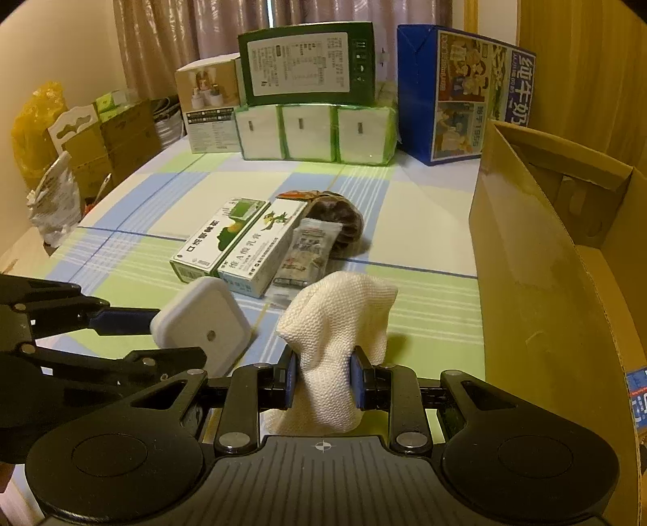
**Please compute the straight-line distance between pixel (280,51) and pixel (141,338). Answer in mm.**
Around 409 mm.

**How far is it from pixel (435,236) over to pixel (445,182) in mm?**
I get 136 mm.

**which of pixel (435,236) and pixel (445,182) does the camera see from farther away**
Pixel (445,182) is farther.

